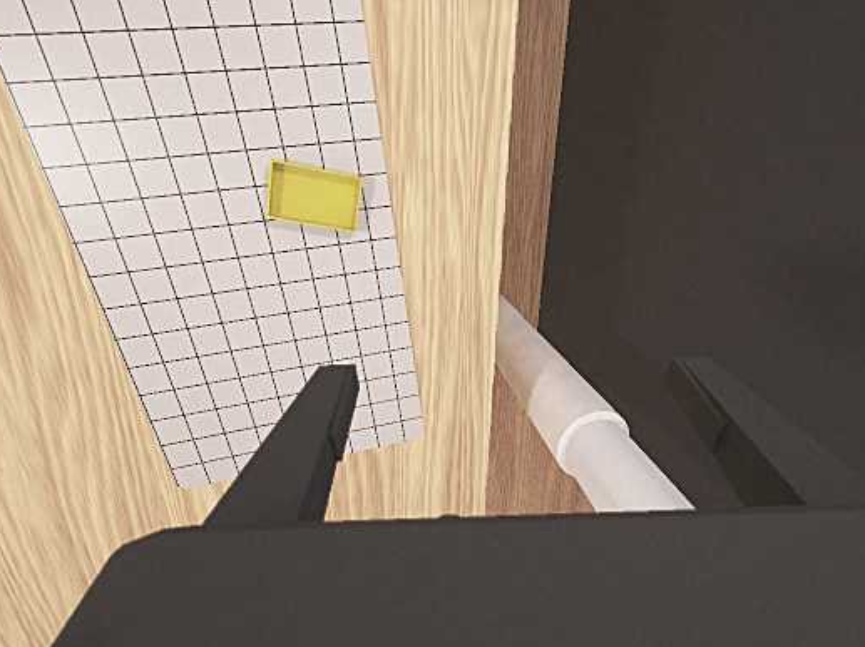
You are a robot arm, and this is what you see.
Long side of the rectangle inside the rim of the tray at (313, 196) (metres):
0.066
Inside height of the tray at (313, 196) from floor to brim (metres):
0.008
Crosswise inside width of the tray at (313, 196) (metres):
0.042
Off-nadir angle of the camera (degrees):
24
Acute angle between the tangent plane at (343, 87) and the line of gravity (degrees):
90
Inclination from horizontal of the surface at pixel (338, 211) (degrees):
0
